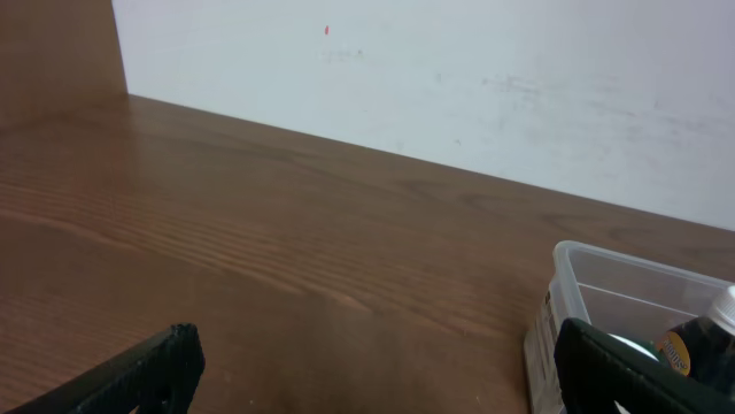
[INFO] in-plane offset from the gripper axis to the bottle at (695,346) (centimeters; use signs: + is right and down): (21.0, 11.2)
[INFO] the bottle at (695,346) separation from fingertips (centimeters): 25.9
